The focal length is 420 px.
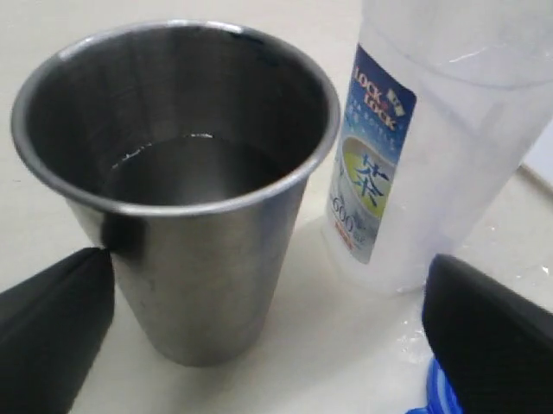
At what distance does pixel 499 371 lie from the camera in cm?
8.0

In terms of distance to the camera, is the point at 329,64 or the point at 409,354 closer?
the point at 409,354

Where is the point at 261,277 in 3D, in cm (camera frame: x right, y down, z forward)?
(-0.5, 3.0, 14.4)

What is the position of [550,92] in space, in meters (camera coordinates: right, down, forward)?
(0.084, -0.029, 0.131)

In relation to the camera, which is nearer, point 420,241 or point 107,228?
point 107,228

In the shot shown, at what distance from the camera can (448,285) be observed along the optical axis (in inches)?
3.82

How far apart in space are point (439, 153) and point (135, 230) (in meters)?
0.10

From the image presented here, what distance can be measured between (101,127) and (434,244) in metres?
0.15

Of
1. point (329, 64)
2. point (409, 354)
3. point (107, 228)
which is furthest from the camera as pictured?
point (329, 64)

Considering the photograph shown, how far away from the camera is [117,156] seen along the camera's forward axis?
160 mm

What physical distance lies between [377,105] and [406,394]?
127mm

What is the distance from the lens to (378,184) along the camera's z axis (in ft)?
0.56

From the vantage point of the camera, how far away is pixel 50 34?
37.0 cm

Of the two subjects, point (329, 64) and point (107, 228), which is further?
point (329, 64)

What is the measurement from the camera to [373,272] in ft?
0.68

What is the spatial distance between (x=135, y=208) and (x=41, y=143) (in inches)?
1.61

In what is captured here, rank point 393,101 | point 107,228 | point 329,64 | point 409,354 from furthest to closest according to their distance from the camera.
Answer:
point 329,64, point 409,354, point 393,101, point 107,228

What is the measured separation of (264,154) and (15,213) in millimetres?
159

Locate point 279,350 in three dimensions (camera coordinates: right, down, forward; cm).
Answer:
(0.2, 7.5, 19.7)

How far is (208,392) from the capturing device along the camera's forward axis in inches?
7.22

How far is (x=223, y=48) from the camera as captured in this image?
0.15 meters

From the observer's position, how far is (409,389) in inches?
7.47

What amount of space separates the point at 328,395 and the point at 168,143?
0.13 meters
